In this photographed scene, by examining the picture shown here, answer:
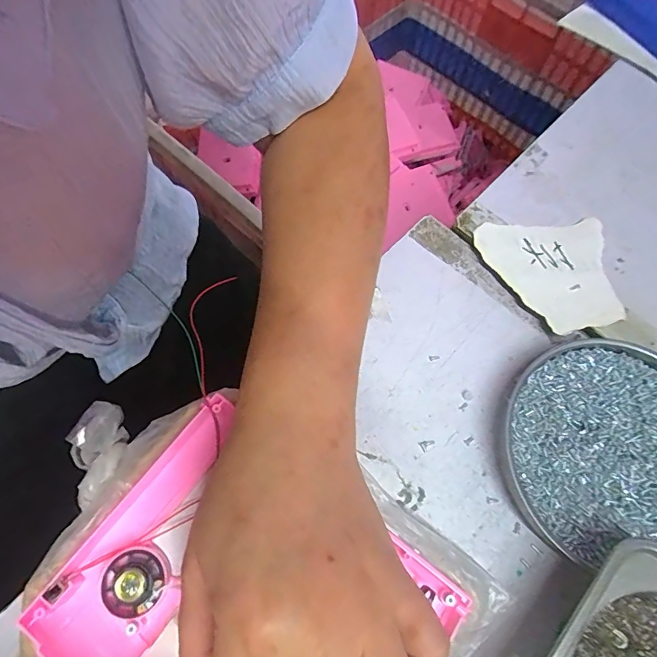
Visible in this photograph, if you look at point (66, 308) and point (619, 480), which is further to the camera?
point (619, 480)

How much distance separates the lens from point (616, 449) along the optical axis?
0.880 feet

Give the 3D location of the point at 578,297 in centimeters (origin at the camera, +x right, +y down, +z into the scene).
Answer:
(17.5, -2.2, 30.6)

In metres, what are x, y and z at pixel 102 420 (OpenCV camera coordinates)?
(-0.122, 0.050, 0.235)

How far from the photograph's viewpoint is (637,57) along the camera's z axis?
412 mm

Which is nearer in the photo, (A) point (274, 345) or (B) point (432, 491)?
(A) point (274, 345)

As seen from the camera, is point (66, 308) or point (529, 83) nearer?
point (66, 308)

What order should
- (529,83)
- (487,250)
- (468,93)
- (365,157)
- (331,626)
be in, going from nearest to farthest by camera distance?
(331,626) → (365,157) → (487,250) → (529,83) → (468,93)

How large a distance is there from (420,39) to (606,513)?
4.087ft

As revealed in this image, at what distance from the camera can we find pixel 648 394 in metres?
0.278

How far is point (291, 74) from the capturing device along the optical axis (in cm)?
23.4

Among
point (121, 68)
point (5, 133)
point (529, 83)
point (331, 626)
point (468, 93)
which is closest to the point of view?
point (331, 626)

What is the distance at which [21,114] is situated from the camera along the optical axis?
16.4 cm

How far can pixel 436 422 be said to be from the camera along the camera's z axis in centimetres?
28.0

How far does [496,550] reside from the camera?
25.5 centimetres

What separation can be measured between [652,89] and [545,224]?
21.1 cm

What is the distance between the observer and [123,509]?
218 mm

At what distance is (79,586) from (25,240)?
0.539 feet

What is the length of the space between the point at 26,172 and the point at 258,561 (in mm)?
181

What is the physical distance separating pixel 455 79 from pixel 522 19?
236 millimetres

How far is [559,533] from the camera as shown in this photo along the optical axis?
0.246 meters

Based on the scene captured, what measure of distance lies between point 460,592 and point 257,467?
120 millimetres

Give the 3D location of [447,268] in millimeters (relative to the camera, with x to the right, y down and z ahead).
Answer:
(87, -44, 322)
